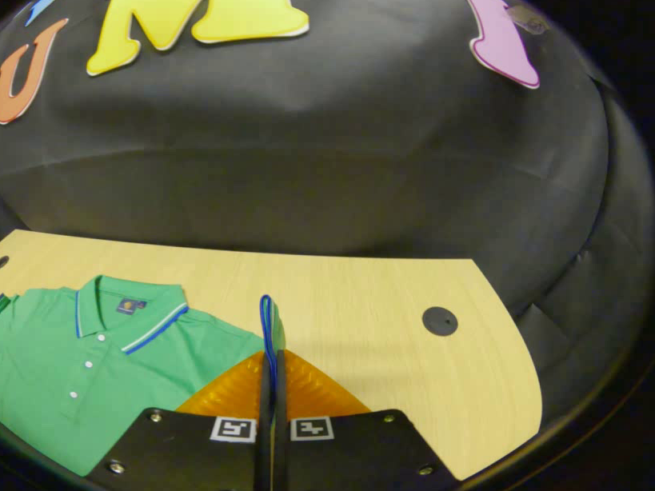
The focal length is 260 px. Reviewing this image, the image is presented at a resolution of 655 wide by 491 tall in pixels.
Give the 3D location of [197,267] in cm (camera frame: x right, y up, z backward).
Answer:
(-19.0, -3.9, -34.6)

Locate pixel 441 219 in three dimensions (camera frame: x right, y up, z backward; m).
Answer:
(0.185, 0.045, -0.384)

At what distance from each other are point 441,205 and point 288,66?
0.301m

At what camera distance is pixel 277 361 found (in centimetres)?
12.3

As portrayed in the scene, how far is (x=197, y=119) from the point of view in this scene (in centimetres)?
26.0

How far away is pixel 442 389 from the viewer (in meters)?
0.216

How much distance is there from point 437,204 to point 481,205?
0.088m

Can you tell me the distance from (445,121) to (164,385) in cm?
47.2

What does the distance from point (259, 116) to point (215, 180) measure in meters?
0.119

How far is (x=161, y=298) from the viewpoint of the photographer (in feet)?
0.885

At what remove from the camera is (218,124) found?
0.878 ft

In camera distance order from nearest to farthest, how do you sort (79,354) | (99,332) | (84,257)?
1. (79,354)
2. (99,332)
3. (84,257)

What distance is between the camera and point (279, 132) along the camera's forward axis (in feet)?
0.929

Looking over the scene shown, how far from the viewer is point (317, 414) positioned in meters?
0.079

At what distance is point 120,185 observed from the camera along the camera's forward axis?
11.92 inches

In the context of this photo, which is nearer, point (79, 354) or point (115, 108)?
point (79, 354)

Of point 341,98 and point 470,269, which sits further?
point 470,269

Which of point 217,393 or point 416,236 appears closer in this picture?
point 217,393

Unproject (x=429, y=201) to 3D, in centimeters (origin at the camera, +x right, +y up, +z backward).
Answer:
(15.7, 7.1, -36.1)

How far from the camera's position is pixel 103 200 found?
313 millimetres

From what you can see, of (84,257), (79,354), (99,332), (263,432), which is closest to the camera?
(263,432)

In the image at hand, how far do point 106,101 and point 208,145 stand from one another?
0.657 feet

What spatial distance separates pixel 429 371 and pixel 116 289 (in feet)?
1.377
